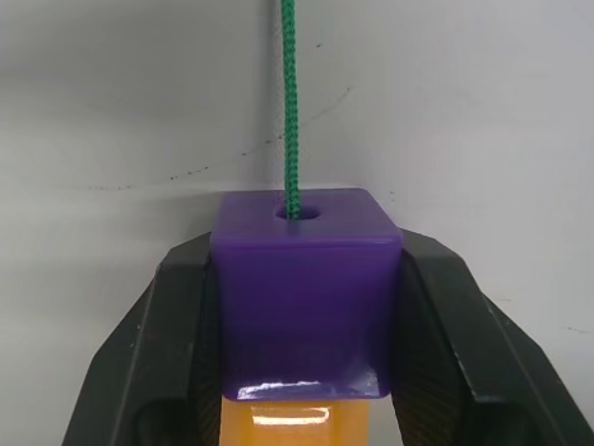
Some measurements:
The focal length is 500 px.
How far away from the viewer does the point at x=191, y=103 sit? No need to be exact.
9 cm
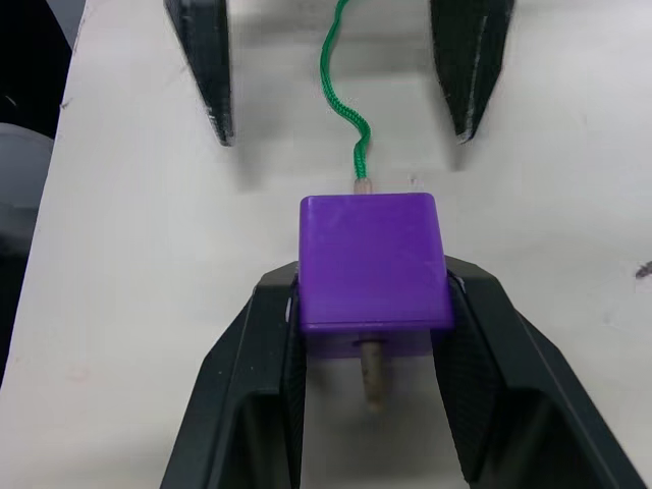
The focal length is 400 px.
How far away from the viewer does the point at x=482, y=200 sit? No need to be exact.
11 cm
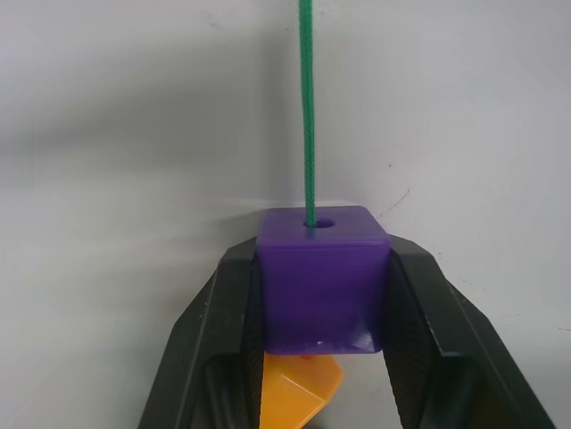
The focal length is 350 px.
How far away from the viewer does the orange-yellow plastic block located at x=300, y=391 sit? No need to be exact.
10 cm
